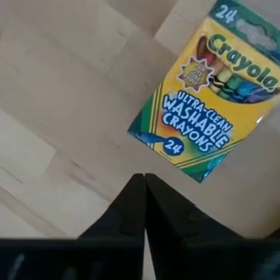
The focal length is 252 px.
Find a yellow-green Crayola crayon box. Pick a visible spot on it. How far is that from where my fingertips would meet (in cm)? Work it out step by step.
Where the fingertips would meet: at (148, 182), depth ~ 10.9 cm
Yellow-green Crayola crayon box: at (218, 90), depth ~ 16.4 cm
Ahead = object depth - fingertip depth = 16.4 - 10.9 = 5.5 cm
Right of the fingertips ~ 5.1 cm
Down from the fingertips ~ -5.1 cm
Straight-line distance = sqrt(ahead**2 + right**2 + down**2) = sqrt(5.5**2 + 5.1**2 + (-5.1)**2) = 9.1 cm
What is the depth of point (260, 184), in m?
0.219
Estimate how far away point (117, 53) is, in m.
0.206
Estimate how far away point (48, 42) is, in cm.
21.7
